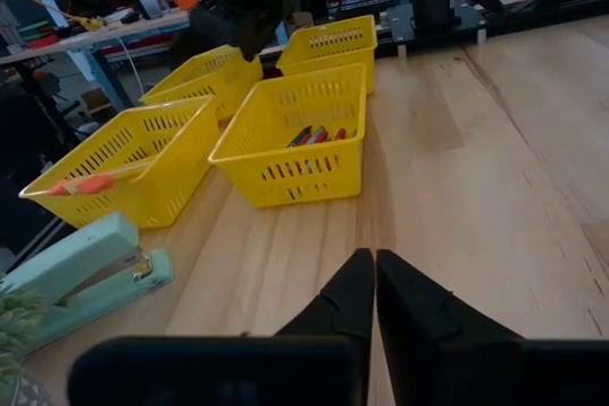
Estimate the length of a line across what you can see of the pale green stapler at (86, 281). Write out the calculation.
Real span: about 5.6 cm
Endpoints: (64, 238), (104, 315)
Span in pixels = sqrt((104 - 64)^2 + (315 - 238)^2) = 87 px
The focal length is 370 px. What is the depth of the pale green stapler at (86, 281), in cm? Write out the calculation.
Depth = focal length * real span / span in pixels = 370 * 5.6 / 87 = 23.8 cm
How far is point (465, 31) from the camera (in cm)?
48.3
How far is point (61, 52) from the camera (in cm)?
185.1
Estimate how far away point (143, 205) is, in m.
0.283
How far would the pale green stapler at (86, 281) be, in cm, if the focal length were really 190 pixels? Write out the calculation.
Depth = focal length * real span / span in pixels = 190 * 5.6 / 87 = 12.2 cm
